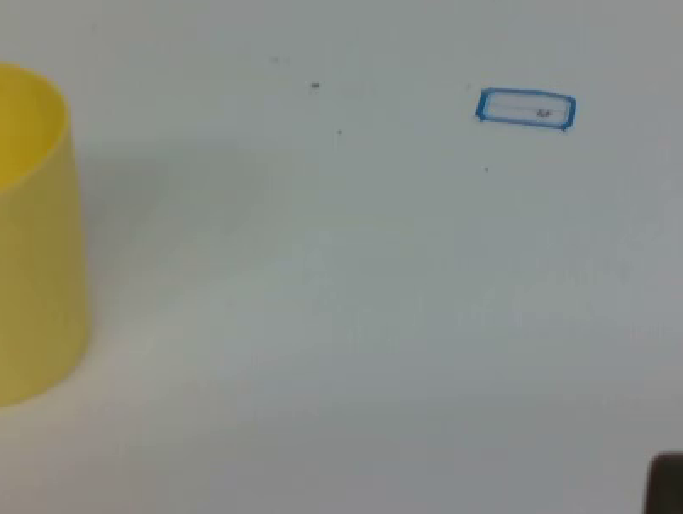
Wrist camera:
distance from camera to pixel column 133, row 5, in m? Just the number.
0.505

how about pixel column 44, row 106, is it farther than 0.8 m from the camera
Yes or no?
No.

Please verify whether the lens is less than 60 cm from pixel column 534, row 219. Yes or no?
Yes.

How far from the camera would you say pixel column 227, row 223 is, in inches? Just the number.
15.1

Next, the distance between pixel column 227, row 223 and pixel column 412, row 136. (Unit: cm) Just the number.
8.8

